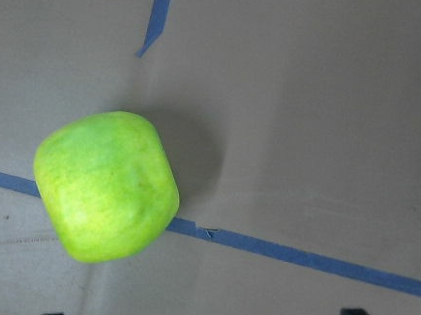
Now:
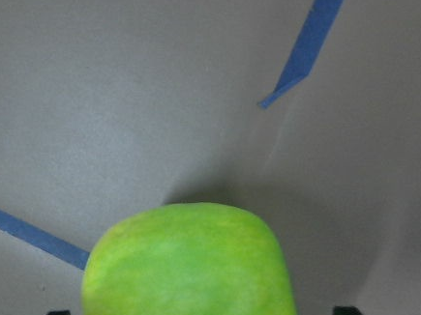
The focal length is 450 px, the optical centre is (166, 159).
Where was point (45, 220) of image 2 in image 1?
[2, 164]
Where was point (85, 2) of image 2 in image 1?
[12, 6]
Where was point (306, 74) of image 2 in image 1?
[161, 31]
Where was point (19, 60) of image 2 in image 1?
out of view
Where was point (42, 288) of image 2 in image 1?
[6, 217]
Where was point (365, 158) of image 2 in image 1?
[206, 78]
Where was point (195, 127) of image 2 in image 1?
[97, 76]
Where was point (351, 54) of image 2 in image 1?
[185, 14]
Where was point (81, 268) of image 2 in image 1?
[35, 194]
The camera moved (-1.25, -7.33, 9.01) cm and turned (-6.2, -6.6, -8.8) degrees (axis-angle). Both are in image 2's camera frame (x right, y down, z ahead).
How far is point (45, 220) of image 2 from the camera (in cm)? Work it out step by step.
In image 1: (2, 164)
Lens distortion: small
Corrected for the turn = (2, 164) rotated by (6.2, 6.6, 8.8) degrees = (62, 95)
Parallax in y = 95 - 220 = -125 px
Pixels from centre = 95 - 159 = -64 px
Depth = (focal length * move down - pixels from centre * move ahead) / parallax = (450 * (-7.33) - (-64) * 9.01) / (-125) = (-3298.5 - (-576.64)) / (-125) = -2721.86 / (-125) = 21.8 cm
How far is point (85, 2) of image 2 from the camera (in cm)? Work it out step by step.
In image 1: (12, 6)
Lens distortion: small
Corrected for the turn = (12, 6) rotated by (6.2, 6.6, 8.8) degrees = (91, -64)
Parallax in y = -64 - 2 = -66 px
Pixels from centre = -64 - 159 = -223 px
Depth = (focal length * move down - pixels from centre * move ahead) / parallax = (450 * (-7.33) - (-223) * 9.01) / (-66) = (-3298.5 - (-2009.23)) / (-66) = -1289.27 / (-66) = 19.5 cm
